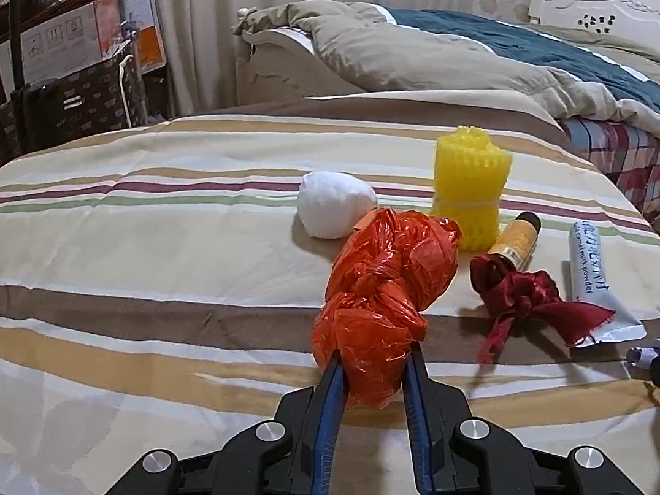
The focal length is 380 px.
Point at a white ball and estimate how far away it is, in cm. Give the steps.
Position in the image: (336, 204)
Opposite edges: (297, 205), (378, 205)
Span in pixels = 378 − 297 = 81 px
True span ≈ 5.0 cm
Depth = focal length × true span / span in pixels = 380 × 5.0 / 81 = 23.5 cm
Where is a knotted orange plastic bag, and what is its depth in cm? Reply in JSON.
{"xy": [388, 296], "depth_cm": 11.9}
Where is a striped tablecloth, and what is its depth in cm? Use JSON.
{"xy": [94, 284], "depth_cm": 19.1}
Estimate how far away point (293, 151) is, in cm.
32.4
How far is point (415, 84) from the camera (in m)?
0.497
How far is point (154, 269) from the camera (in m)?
0.205
